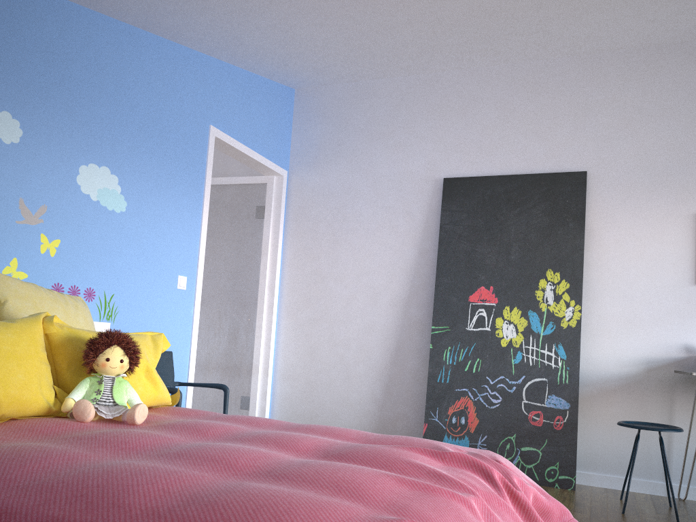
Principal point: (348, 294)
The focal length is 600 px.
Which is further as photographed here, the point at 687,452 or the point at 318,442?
the point at 687,452

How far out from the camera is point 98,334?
209 cm

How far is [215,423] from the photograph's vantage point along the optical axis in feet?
6.85

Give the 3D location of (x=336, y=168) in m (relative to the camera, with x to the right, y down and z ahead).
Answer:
(-0.09, -0.98, 4.69)

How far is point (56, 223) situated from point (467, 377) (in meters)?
2.59

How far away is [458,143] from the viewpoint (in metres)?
4.33

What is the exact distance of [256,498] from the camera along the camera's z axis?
1.17m

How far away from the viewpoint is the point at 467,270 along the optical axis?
162 inches

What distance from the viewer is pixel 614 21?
336 centimetres

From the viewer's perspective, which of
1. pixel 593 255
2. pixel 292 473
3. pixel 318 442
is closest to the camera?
pixel 292 473

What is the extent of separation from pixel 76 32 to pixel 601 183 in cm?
318

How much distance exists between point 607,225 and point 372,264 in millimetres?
1632

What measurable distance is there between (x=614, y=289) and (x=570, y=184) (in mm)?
741

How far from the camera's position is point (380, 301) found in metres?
4.44

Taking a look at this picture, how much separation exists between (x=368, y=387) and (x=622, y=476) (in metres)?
1.75

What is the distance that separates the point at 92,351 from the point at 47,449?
2.08ft

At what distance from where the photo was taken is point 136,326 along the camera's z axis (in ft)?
10.9

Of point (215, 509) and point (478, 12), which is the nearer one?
point (215, 509)

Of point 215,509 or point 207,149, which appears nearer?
point 215,509

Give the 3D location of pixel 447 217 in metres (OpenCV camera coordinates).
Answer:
(0.70, -0.54, 4.24)

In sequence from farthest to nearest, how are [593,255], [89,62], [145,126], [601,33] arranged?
[593,255] > [601,33] > [145,126] > [89,62]

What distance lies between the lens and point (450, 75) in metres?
4.41

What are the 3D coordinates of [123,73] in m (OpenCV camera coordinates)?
(-1.19, -1.16, 3.18)
